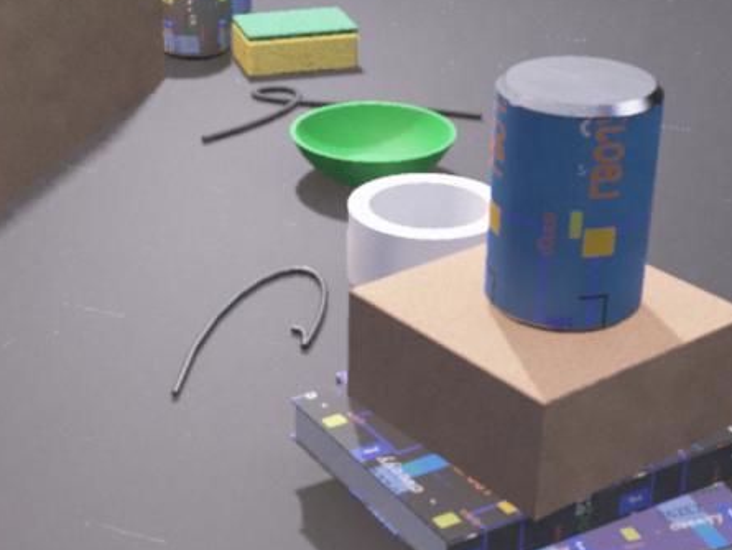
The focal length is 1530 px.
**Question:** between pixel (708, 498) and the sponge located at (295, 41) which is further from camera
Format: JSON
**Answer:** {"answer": "sponge located at (295, 41)"}

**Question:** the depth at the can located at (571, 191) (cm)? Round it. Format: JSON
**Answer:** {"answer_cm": 67}

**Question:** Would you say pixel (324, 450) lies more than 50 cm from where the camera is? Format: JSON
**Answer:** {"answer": true}

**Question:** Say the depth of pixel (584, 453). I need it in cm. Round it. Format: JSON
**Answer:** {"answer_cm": 68}

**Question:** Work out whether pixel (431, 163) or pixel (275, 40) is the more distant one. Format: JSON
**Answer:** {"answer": "pixel (275, 40)"}

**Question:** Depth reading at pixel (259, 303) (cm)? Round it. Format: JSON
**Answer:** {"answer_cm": 94}

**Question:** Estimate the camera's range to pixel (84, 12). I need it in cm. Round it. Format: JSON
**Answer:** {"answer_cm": 115}

